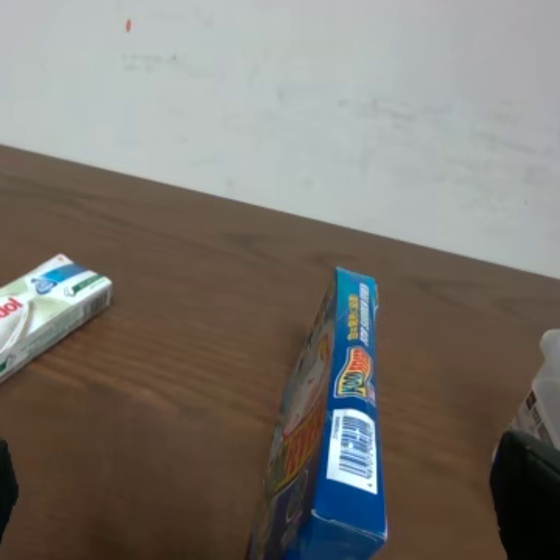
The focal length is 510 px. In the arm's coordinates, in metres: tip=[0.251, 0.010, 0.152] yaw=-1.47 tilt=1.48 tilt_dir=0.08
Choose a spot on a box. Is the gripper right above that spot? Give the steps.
Box: pixel (322, 507)
Going straight down, the gripper lands: below the picture
Offset right in the picture ≈ 0.041 m
Offset up in the picture ≈ 0.034 m
Picture right, in the arm's axes = (cos(yaw), sin(yaw)) = (cos(-1.47), sin(-1.47)) = (0.101, -0.995)
Picture up, in the arm's axes = (-sin(yaw), cos(yaw)) = (0.995, 0.101)
Move = offset right * picture right + offset up * picture up = 0.041 * (0.101, -0.995) + 0.034 * (0.995, 0.101) = (0.038, -0.037) m
New position = tip + move = (0.251, 0.010) + (0.038, -0.037) = (0.289, -0.027) m
Distance to move = sqrt(0.038^2 + (-0.037)^2) = 0.053 m
Lined up (within 0.02 m)? 0.053 >= 0.02, so no
